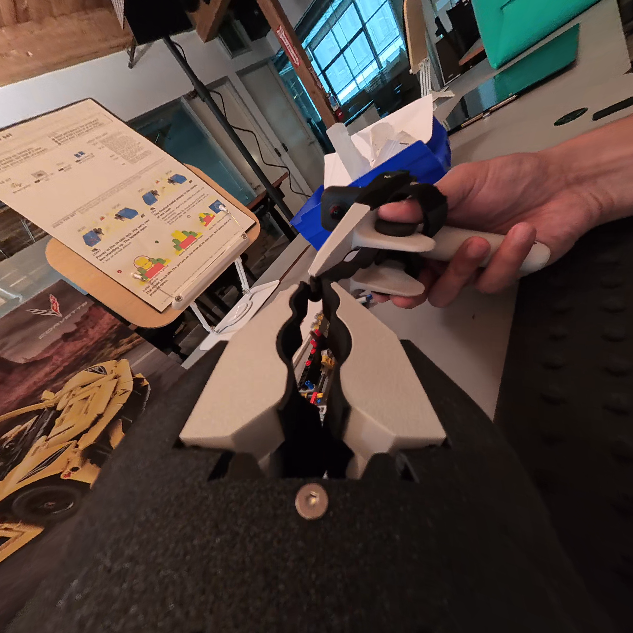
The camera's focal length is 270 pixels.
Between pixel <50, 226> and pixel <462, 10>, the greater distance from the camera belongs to pixel <462, 10>.
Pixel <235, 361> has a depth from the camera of 3 inches.
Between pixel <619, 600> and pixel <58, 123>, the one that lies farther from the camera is pixel <58, 123>.
